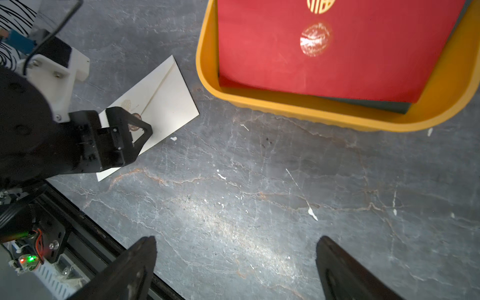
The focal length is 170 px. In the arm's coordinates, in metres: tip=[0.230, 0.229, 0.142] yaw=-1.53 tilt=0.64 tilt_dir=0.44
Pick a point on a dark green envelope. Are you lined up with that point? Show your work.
Dark green envelope: pixel (377, 105)
Going straight down, the gripper lands at: (264, 202)
Error right in the picture: about 0.126 m
Error up in the picture: about 0.106 m
Picture right, in the arm's axes = (cos(yaw), sin(yaw)) = (cos(-1.53), sin(-1.53)) = (0.041, -0.999)
Picture up, in the arm's axes = (-sin(yaw), cos(yaw)) = (0.999, 0.041)
Move = error right * picture right + error up * picture up = 0.126 * (0.041, -0.999) + 0.106 * (0.999, 0.041) = (0.111, -0.122) m
Goal = tip + move = (0.230, 0.229) + (0.111, -0.122) = (0.341, 0.107) m
Distance to move = sqrt(0.111^2 + (-0.122)^2) = 0.165 m
Lined up (within 0.02 m)? 0.165 >= 0.02, so no
